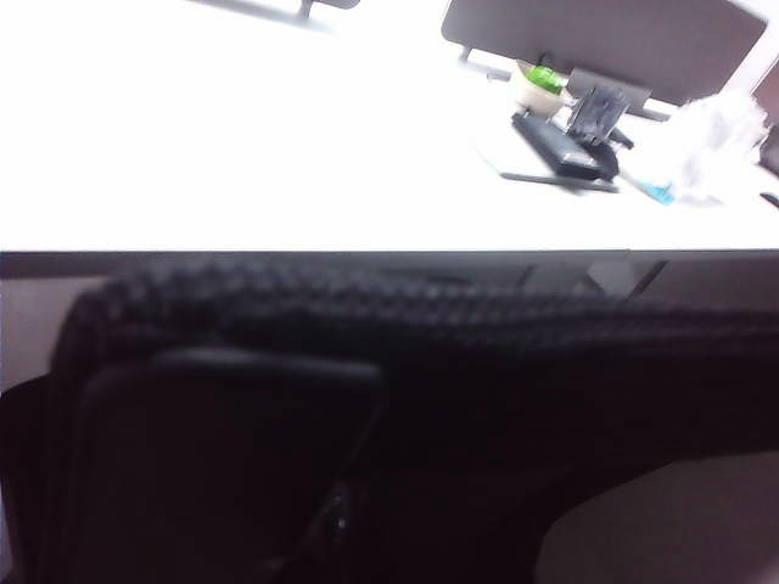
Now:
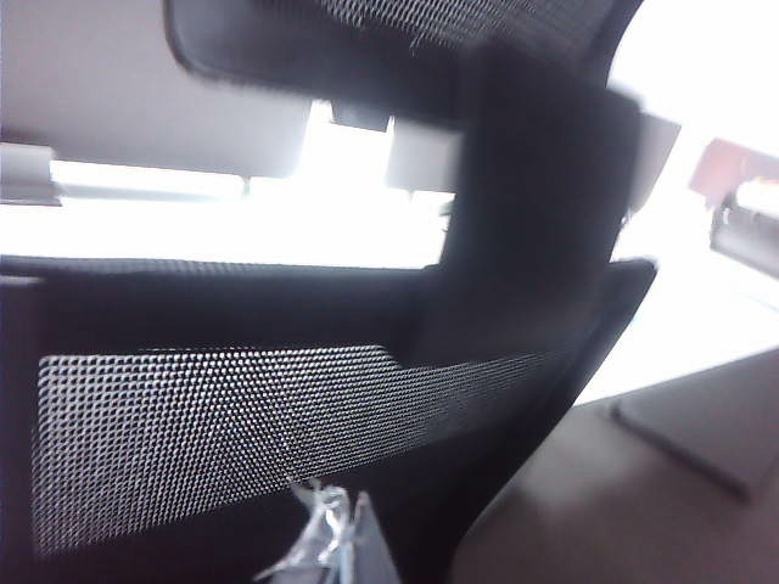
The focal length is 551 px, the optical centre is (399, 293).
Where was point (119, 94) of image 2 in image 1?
out of view
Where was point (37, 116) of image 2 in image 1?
out of view
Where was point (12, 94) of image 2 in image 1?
out of view
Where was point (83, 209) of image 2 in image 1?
out of view
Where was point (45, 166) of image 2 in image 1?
out of view
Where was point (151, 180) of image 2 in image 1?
out of view
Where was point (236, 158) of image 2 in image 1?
out of view
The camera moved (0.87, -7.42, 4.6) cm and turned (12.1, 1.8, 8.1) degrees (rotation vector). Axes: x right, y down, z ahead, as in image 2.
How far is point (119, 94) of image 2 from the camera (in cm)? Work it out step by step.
Same point in image 1: out of view, so can't triangulate
Depth ~ 85.8 cm
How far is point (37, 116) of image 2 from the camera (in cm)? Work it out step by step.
Same point in image 1: out of view, so can't triangulate
Depth ~ 81.4 cm
